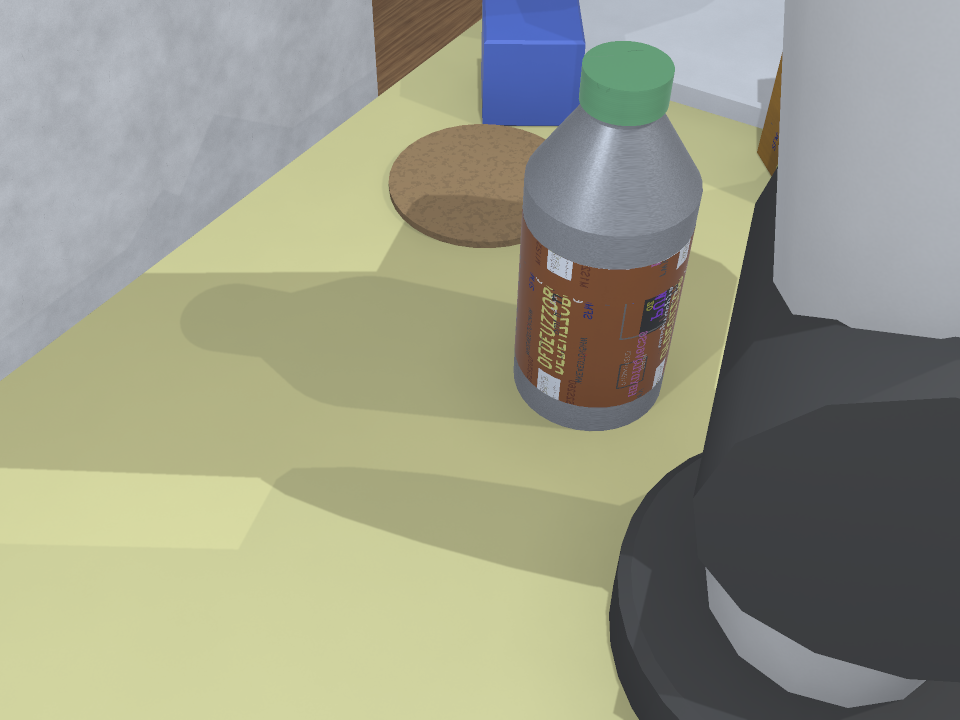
- deeper of the bottle at (605, 245) and the coaster at (465, 184): The coaster.
- the cube at (530, 61) depth (from camera): 21.4 in.
- measured depth of the point at (881, 542): 9.0 in.
- viewer distance to the point at (839, 327): 8.6 in.
- distant one of the point at (734, 594), the point at (456, 162): The point at (456, 162).
- the point at (837, 655) distance from lens: 10.5 in.
- range to the point at (99, 496): 15.9 in.
